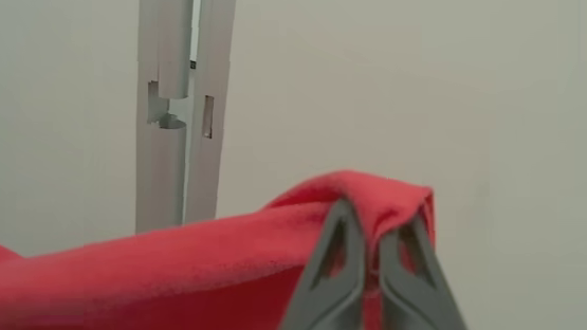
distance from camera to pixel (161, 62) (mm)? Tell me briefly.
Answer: 433mm.
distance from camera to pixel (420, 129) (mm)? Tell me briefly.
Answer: 377mm.
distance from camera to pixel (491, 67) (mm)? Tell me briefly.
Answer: 349mm.
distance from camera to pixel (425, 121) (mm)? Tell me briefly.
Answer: 374mm.
